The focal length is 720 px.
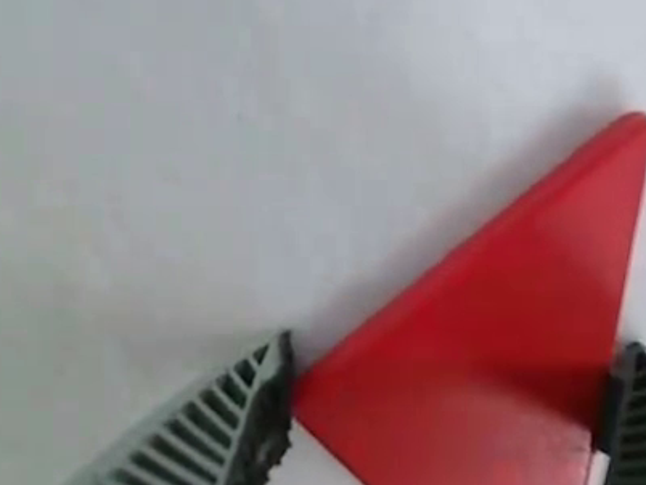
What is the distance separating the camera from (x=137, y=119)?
0.348 ft

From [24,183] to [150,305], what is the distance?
1.04 inches

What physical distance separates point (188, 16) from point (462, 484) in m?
0.086

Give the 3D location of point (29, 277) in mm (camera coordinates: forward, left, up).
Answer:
(116, 46, -5)

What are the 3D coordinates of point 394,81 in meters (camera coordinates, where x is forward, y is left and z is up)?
(0.102, -0.010, 0.023)

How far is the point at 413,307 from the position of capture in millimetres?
113

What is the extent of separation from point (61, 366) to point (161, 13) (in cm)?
6.0

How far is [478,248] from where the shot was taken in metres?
0.110

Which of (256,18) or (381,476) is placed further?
(381,476)

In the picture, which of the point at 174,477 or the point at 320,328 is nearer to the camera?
the point at 174,477

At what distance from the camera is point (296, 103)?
10.4cm

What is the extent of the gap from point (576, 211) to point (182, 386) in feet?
0.226

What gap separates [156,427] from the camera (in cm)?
9.8

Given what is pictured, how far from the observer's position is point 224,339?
11.9 centimetres

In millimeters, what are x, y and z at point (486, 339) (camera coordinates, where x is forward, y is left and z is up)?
(114, -26, -15)

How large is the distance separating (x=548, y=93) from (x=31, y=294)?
0.085m

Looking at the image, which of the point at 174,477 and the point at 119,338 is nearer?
the point at 174,477

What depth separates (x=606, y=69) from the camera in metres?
0.101

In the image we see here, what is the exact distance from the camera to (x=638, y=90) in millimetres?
102

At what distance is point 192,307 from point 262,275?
0.013 metres

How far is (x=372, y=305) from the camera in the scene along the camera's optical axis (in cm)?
11.6
